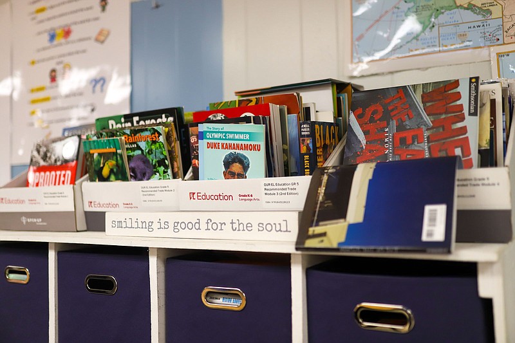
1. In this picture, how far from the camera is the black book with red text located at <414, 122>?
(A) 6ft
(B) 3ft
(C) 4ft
C
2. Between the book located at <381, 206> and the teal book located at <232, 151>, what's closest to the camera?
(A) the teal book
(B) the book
B
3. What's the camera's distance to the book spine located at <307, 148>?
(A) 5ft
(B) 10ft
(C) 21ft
A
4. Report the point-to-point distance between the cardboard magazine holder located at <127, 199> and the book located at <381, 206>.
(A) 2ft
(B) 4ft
A
